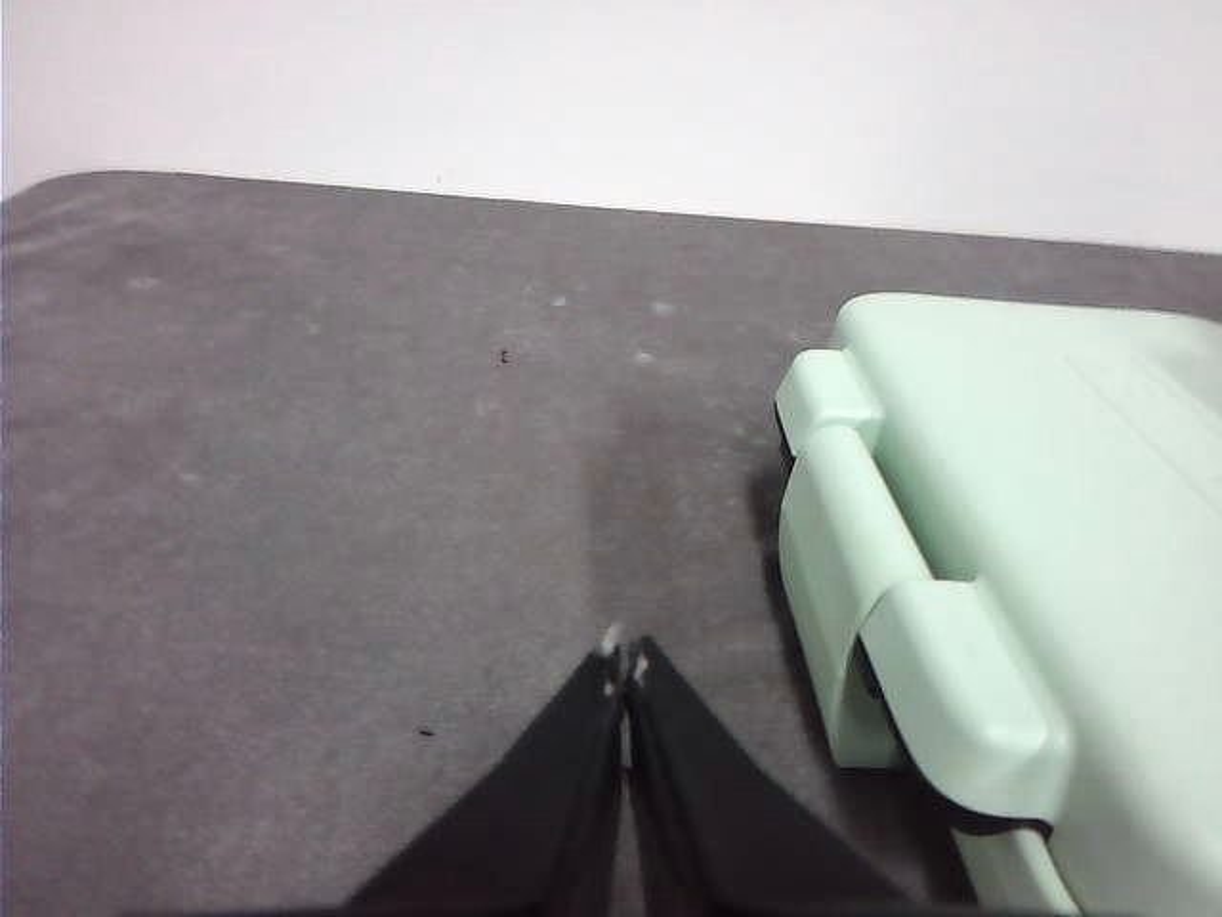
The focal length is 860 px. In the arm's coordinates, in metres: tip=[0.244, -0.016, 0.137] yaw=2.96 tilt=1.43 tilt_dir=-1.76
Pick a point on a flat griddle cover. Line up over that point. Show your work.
Flat griddle cover: at (1032, 554)
Where the gripper would land: below the image
Error right in the image: about 0.097 m
Error up in the image: about 0.076 m
Image right, in the arm's axes = (cos(yaw), sin(yaw)) = (cos(2.96), sin(2.96)) = (-0.984, 0.181)
Image up, in the arm's axes = (-sin(yaw), cos(yaw)) = (-0.181, -0.984)
Move = error right * image right + error up * image up = 0.097 * (-0.984, 0.181) + 0.076 * (-0.181, -0.984) = (-0.109, -0.057) m
Goal = tip + move = (0.244, -0.016) + (-0.109, -0.057) = (0.135, -0.073) m
Distance to move = sqrt((-0.109)^2 + (-0.057)^2) = 0.123 m
Lined up already (within 0.02 m)? 0.123 >= 0.02, so no
